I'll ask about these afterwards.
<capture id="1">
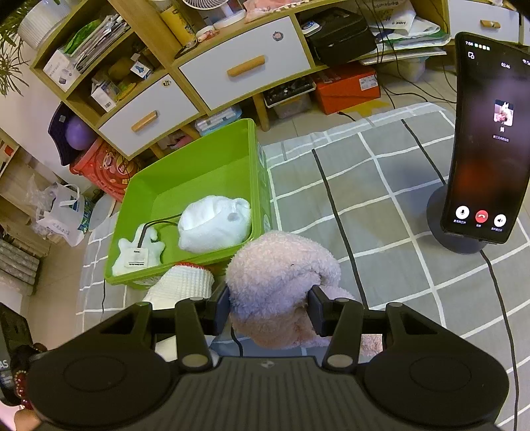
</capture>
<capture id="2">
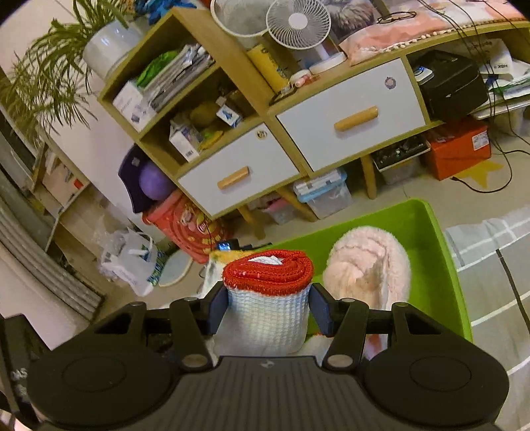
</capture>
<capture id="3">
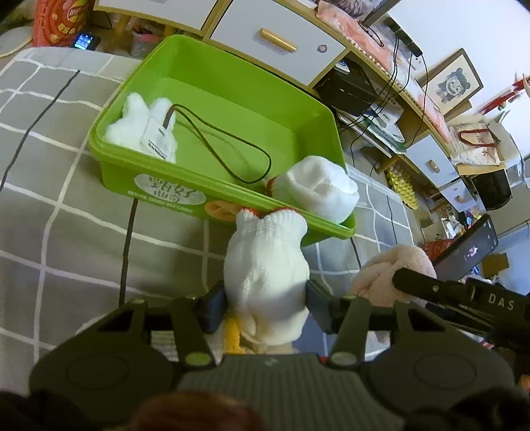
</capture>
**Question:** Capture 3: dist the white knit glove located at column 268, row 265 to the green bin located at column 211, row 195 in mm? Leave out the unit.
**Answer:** 83

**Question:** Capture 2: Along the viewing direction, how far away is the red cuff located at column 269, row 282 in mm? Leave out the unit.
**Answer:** 120

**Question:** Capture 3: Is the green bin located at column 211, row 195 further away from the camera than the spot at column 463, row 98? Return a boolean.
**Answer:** False

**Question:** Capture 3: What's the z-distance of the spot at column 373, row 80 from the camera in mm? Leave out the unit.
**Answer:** 795

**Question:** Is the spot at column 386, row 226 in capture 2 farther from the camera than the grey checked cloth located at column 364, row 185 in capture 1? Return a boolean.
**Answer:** False

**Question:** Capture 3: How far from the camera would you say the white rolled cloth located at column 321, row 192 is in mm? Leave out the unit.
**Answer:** 198

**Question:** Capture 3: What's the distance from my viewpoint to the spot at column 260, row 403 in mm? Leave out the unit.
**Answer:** 44

